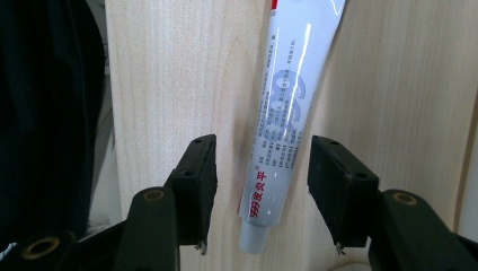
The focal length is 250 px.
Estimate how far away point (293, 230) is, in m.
0.137
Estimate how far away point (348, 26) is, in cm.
11.6
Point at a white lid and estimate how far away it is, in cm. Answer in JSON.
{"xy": [254, 234], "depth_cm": 12.3}
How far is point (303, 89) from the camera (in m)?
0.108
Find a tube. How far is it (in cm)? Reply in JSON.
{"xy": [304, 19], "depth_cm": 10.4}
